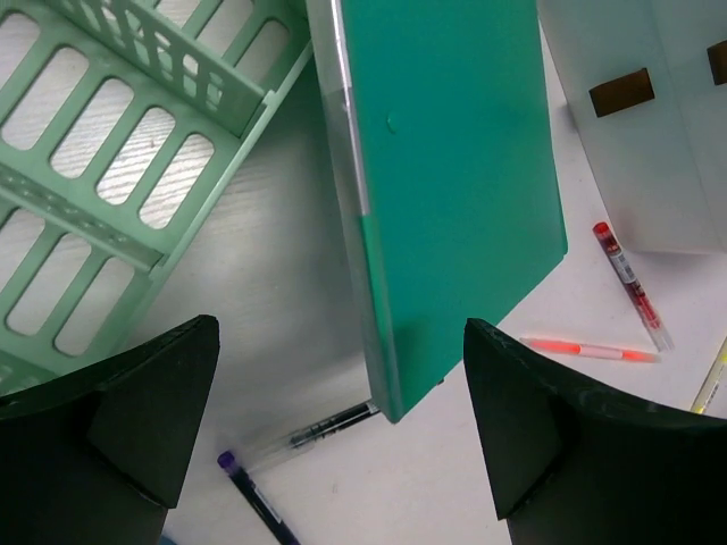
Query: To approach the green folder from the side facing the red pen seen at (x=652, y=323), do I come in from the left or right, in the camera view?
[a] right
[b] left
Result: [a]
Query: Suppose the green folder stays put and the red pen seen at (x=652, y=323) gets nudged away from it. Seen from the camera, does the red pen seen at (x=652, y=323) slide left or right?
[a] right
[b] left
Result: [a]
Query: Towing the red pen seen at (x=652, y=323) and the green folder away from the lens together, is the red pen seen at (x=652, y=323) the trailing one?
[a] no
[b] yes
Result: [a]
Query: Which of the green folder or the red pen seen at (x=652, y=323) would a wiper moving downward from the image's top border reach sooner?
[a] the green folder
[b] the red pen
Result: [a]
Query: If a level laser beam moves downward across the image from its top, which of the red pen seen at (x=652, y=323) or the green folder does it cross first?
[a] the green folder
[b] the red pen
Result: [a]
